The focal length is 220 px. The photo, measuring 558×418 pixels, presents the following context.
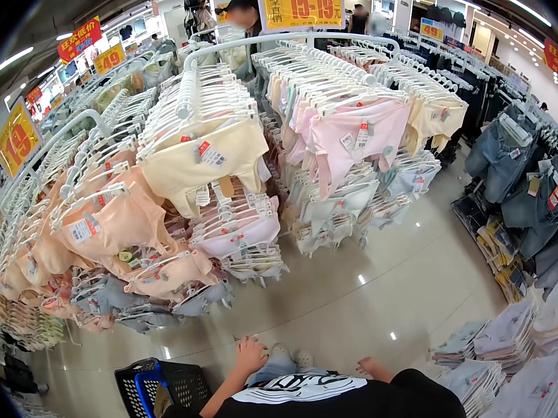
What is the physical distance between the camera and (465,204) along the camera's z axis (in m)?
1.50

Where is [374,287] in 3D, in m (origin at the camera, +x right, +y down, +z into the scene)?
(0.664, 0.538, 1.322)

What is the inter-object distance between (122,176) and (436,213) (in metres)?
2.12

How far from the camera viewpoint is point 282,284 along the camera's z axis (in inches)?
54.47

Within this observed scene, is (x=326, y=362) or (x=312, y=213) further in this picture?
(x=326, y=362)

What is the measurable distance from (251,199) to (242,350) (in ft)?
1.50

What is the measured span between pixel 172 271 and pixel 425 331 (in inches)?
62.54

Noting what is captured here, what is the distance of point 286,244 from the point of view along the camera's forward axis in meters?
1.65

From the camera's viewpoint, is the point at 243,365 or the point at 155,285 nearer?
the point at 243,365

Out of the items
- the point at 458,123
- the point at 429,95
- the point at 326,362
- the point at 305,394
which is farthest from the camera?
the point at 326,362

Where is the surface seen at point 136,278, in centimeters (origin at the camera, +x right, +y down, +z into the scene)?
(-48.4, 22.1, 58.1)

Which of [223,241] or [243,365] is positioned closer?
[243,365]

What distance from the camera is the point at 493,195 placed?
1008 mm

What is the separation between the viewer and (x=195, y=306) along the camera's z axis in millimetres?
886

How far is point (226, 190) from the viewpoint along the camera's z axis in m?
0.53

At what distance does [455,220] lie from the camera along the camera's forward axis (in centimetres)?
154.2

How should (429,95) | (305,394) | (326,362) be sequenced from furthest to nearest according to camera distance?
(326,362), (429,95), (305,394)

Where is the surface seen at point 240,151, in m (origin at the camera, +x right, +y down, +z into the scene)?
(-0.088, -0.133, 0.480)

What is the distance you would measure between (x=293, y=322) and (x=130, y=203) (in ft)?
4.09

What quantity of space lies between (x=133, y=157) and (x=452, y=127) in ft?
3.45

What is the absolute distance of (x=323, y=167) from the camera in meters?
0.53

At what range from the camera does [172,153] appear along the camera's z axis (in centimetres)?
41.0

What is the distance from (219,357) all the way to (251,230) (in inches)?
39.75
